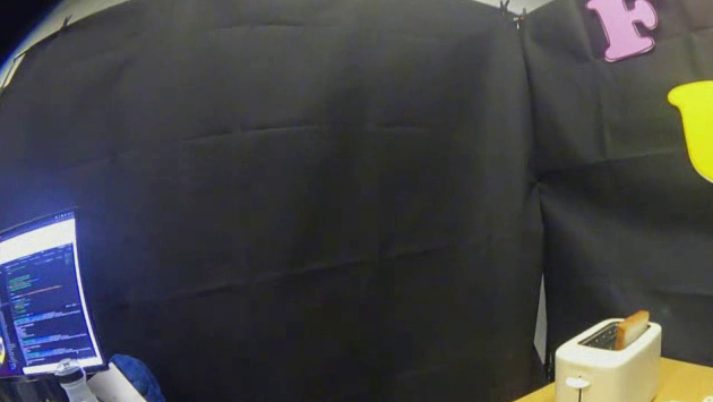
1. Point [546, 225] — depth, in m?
About 1.024 meters.
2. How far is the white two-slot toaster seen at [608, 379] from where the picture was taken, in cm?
About 35.0 centimeters.
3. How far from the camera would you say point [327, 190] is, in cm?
About 84.6 centimeters.
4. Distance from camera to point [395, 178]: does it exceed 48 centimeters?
Yes.
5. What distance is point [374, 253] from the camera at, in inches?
About 33.5 inches.
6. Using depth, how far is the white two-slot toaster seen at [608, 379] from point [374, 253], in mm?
About 590 millimeters.
